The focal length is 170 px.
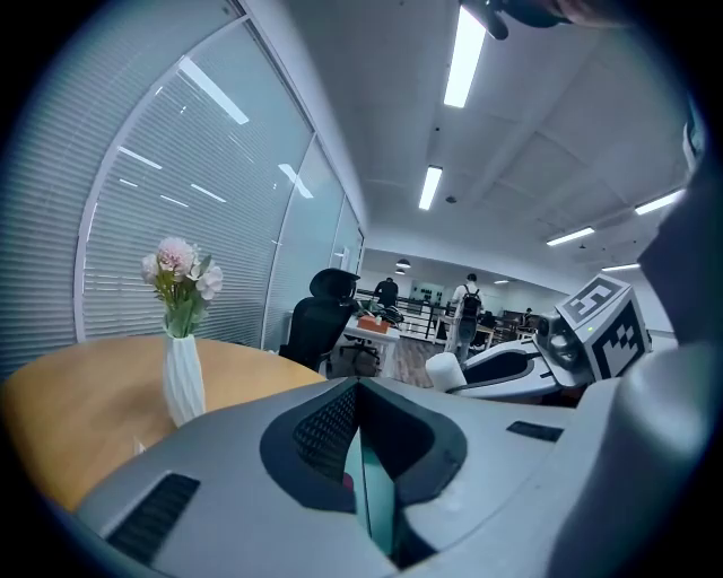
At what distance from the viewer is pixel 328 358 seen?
1032mm

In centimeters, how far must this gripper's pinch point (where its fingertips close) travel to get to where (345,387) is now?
2.7

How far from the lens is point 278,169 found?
3.324 ft

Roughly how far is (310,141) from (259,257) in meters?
1.17

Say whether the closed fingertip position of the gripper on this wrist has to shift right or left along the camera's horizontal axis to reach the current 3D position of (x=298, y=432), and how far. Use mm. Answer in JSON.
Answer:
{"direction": "left", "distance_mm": 32}

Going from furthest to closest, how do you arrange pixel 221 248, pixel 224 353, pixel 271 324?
pixel 271 324
pixel 221 248
pixel 224 353

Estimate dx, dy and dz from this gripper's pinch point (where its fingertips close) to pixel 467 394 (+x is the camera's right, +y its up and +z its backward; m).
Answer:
(0.087, -0.044, -0.018)

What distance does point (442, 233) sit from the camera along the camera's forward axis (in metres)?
3.85

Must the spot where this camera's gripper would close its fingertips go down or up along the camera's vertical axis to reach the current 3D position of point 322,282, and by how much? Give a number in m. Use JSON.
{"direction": "up", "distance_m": 0.086}

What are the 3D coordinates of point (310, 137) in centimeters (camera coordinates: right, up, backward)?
(-49.0, 139.6, -121.6)

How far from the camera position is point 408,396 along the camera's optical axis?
0.08 metres

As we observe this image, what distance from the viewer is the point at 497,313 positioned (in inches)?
176.71

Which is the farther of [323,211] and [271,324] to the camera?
[323,211]

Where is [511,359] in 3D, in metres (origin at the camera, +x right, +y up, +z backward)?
(0.166, -0.079, -0.149)

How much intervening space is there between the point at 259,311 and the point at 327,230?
52.41 inches

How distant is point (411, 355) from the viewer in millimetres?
3281

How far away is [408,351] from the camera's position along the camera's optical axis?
347.5cm

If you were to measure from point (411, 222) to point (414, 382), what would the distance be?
346.6cm

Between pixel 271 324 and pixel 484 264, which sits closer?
pixel 271 324

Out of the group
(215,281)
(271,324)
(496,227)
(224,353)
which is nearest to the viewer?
(215,281)

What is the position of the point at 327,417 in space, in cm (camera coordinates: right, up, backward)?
(-1.8, -6.1, -7.0)

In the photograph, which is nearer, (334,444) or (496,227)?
(334,444)

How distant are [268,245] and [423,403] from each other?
1.35m

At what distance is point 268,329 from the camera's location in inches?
51.53

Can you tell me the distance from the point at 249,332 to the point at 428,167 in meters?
2.90

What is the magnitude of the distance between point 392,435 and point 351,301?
36.72 inches

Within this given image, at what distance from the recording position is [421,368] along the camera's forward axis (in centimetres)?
270.1
